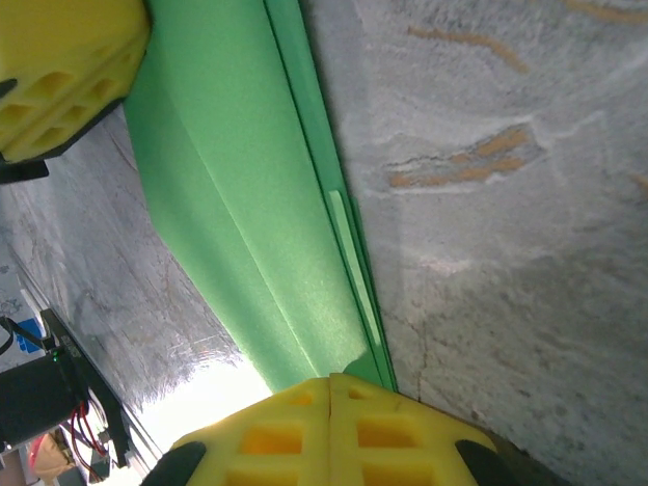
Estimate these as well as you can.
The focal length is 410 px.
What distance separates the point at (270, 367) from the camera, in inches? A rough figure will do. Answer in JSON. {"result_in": 4}
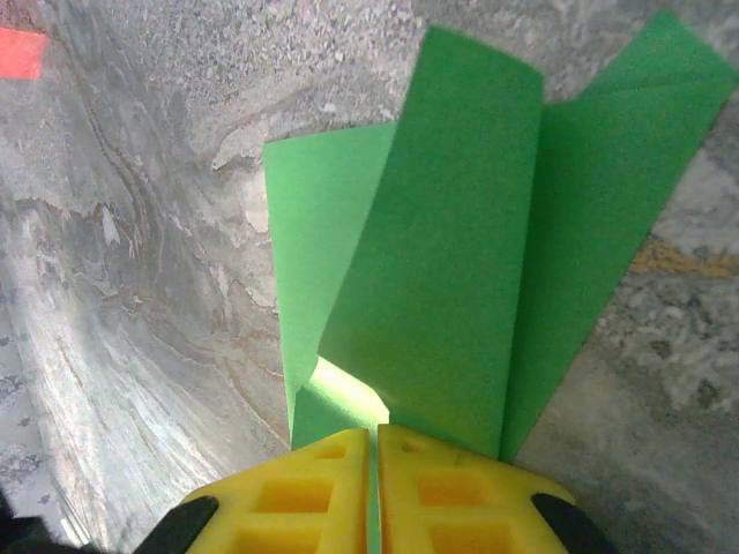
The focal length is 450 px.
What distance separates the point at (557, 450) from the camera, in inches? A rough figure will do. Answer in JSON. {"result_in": 3}
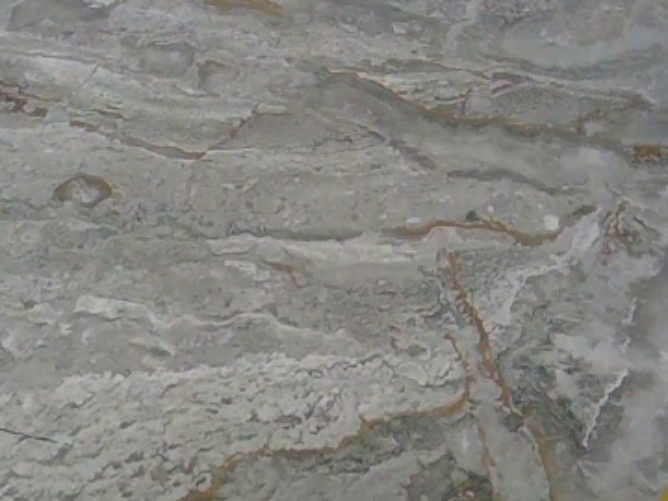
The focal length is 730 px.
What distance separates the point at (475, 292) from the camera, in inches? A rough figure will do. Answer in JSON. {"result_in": 7}
